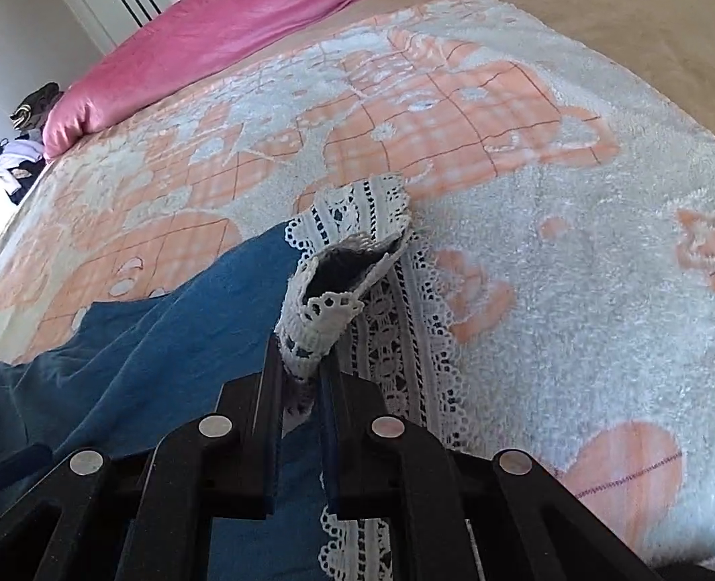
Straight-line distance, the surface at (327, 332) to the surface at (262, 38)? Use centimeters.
85.7 cm

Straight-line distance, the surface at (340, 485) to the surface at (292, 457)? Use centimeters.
12.8 cm

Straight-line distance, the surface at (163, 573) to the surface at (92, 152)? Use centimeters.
94.3 cm

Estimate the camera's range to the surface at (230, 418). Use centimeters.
8.6 cm

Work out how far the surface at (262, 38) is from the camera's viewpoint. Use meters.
0.737 m

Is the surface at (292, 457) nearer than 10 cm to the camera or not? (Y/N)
N

